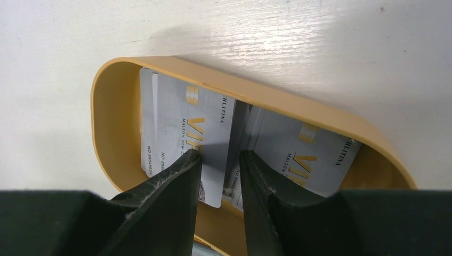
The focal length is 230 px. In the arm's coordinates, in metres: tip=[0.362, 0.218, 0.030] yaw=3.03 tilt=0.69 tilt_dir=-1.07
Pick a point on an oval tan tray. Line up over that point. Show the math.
Oval tan tray: pixel (106, 122)
Spot straight below the gripper: (220, 155)
Gap right in the picture ≈ -0.085 m
Gap up in the picture ≈ 0.014 m
Picture right, in the arm's axes = (cos(yaw), sin(yaw)) = (cos(3.03), sin(3.03)) = (-0.994, 0.111)
Picture up, in the arm's axes = (-sin(yaw), cos(yaw)) = (-0.111, -0.994)
Move = gap right * picture right + gap up * picture up = -0.085 * (-0.994, 0.111) + 0.014 * (-0.111, -0.994) = (0.083, -0.023) m
Goal = tip + move = (0.362, 0.218) + (0.083, -0.023) = (0.445, 0.195) m
Distance to move = sqrt(0.083^2 + (-0.023)^2) = 0.086 m
Already lined up (within 0.02 m)? 0.086 >= 0.02, so no
